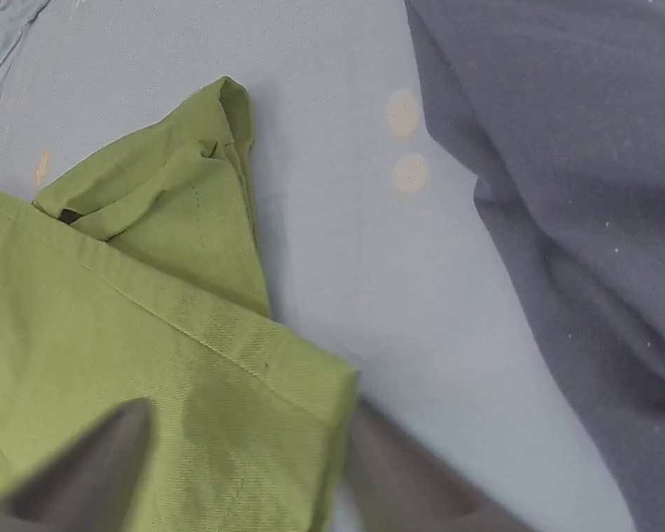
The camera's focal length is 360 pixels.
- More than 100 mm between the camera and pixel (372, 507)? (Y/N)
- N
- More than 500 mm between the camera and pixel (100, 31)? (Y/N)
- N
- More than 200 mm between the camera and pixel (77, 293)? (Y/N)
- N
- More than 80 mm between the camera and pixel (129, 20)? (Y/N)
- Y
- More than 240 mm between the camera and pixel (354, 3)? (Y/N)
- N
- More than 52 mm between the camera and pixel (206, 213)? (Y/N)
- Y
